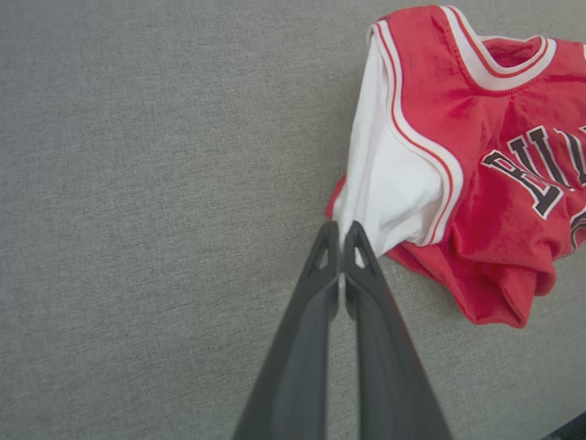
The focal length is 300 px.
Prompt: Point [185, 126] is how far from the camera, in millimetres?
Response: ~216 mm.

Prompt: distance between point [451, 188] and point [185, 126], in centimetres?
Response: ~18.2 cm.

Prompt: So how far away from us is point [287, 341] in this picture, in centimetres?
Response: ~6.4 cm.

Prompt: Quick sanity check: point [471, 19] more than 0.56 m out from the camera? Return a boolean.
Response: False

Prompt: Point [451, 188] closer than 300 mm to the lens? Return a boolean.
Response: True

